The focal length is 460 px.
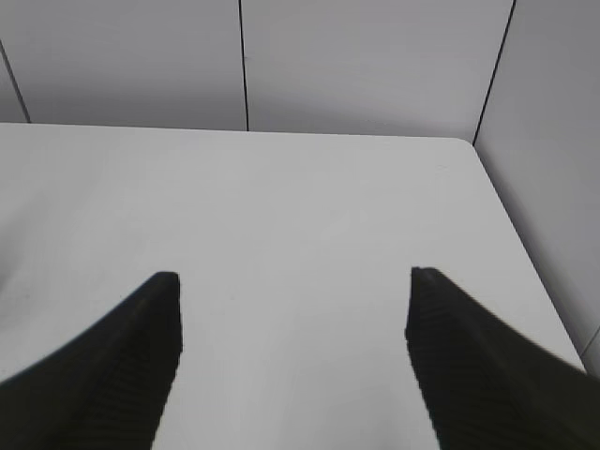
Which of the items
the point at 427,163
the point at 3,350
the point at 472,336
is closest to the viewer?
the point at 472,336

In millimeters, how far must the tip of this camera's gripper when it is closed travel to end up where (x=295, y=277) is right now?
391

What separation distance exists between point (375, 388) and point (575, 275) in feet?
0.849

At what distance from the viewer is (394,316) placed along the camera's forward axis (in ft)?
1.547

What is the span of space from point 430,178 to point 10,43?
68.1 centimetres

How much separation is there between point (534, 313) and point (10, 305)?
1.754 ft

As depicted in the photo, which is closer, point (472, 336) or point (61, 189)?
point (472, 336)

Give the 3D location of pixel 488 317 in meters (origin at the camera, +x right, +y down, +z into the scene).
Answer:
(0.038, 0.022, 0.093)

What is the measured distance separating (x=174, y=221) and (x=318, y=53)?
339mm

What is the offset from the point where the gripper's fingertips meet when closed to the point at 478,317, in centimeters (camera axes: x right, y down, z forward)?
(3.6, -0.4, -2.9)

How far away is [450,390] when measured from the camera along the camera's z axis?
9.5cm

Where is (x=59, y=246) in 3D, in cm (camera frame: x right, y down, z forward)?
(-28.1, 4.5, 53.8)

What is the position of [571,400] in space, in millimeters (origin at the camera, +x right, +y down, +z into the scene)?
(38, 27, 66)

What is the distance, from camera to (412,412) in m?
0.393

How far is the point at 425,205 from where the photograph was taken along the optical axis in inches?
24.24

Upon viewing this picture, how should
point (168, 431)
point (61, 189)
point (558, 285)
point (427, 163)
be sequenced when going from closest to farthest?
point (168, 431) → point (558, 285) → point (61, 189) → point (427, 163)

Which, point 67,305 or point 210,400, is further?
point 67,305

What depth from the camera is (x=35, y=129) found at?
2.439ft

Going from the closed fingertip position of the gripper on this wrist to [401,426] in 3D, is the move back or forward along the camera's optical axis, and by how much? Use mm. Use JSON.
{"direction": "forward", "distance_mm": 262}

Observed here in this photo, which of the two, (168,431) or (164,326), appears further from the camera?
(168,431)

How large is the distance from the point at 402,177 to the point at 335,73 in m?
0.201

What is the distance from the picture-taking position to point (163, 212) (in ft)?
1.937

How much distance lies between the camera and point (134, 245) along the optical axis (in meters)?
0.541

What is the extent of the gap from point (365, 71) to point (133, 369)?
0.690 meters

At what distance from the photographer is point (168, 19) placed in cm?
69.0

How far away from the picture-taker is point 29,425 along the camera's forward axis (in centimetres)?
6.0

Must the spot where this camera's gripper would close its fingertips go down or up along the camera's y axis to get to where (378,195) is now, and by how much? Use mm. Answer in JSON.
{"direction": "up", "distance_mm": 42}
